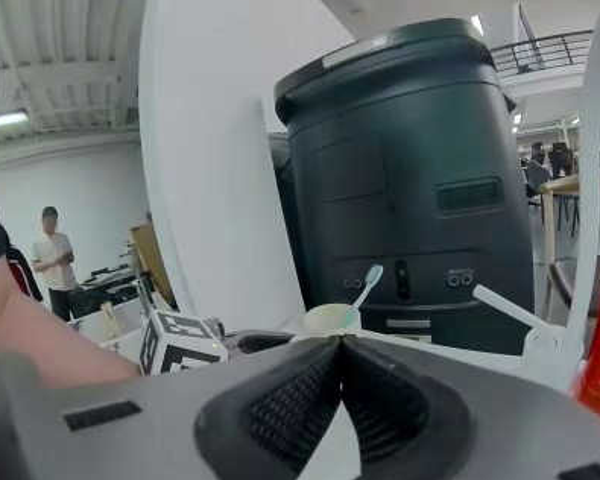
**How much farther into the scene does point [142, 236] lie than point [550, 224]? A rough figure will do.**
87 cm

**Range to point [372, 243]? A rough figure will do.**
46 cm

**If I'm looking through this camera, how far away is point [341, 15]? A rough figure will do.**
360 cm

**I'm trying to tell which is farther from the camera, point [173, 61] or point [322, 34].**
Point [322, 34]

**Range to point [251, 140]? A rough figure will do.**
47 cm

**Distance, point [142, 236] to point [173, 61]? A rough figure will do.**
121 cm

